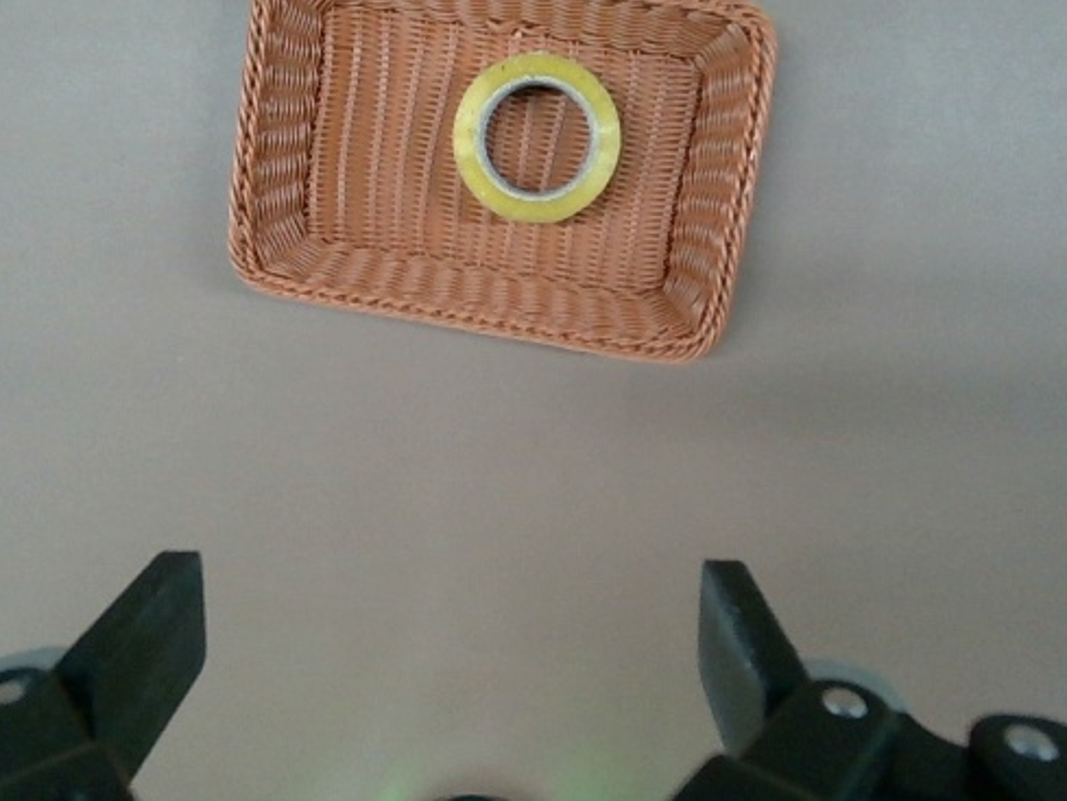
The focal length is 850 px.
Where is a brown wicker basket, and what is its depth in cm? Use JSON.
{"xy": [372, 36], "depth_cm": 61.0}
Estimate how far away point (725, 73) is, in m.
0.578
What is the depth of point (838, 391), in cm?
64.0
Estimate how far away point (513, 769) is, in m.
0.694
